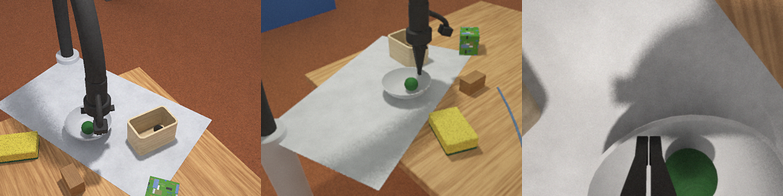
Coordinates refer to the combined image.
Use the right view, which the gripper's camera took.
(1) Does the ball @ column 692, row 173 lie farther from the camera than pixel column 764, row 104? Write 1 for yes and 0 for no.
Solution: 0
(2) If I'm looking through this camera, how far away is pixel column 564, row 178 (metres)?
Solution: around 0.174m
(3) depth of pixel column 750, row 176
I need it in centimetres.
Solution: around 15.8cm
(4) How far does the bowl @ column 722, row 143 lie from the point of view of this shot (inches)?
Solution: around 6.2in
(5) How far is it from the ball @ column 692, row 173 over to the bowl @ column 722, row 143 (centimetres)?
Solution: around 4.2cm
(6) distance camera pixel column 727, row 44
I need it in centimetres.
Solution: around 13.7cm
